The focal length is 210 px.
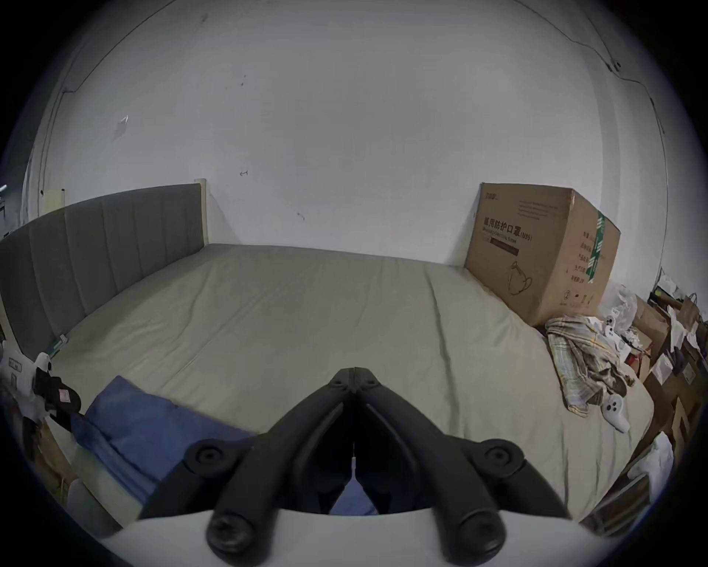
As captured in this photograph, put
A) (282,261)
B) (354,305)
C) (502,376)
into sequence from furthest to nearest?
1. (282,261)
2. (354,305)
3. (502,376)

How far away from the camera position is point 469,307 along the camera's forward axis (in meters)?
0.63

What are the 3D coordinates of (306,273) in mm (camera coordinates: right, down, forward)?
(-172, -37, 743)

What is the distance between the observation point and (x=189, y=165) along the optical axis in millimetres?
847

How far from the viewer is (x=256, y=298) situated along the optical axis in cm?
54.5

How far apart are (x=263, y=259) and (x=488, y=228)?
1.07 metres

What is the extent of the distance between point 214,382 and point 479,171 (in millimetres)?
1332

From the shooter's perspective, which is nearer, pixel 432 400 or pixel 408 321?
pixel 432 400

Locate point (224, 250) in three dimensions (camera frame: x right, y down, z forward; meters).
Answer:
(-0.648, -0.165, 0.911)

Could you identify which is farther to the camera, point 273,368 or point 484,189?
point 484,189

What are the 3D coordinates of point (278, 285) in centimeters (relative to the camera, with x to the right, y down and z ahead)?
(-23.6, 0.6, 63.0)

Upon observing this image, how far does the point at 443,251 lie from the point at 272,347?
1000 mm

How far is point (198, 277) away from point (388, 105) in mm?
1124

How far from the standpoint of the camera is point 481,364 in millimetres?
388

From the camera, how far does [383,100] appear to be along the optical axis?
0.76m

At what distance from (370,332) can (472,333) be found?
280 mm

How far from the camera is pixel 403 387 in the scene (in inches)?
12.96

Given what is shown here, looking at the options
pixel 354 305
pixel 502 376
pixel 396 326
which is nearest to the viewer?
pixel 502 376

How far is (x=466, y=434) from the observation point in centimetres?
23.7

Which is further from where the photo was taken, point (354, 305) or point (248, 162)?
point (248, 162)

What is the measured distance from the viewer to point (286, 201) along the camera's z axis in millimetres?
969

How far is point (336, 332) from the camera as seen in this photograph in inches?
17.93

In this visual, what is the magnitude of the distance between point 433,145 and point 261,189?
89.3 cm
